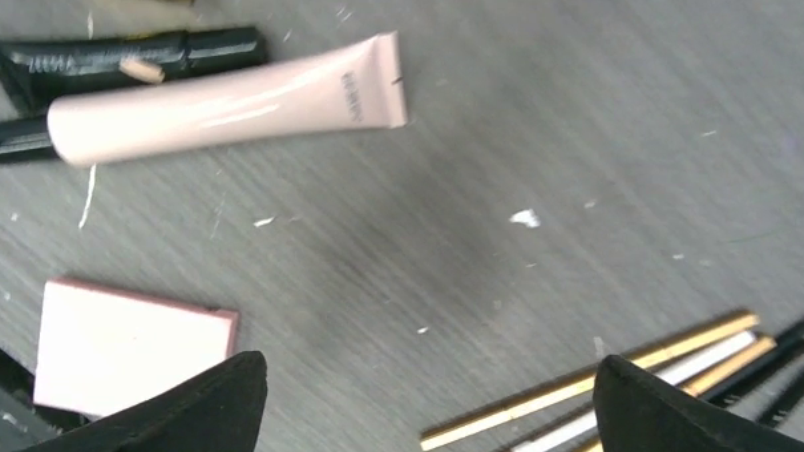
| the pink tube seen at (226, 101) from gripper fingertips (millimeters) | 126 |
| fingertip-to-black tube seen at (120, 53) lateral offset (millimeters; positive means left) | +108 |
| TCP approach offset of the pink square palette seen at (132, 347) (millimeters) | 50 |
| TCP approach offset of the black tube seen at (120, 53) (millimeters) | 112 |
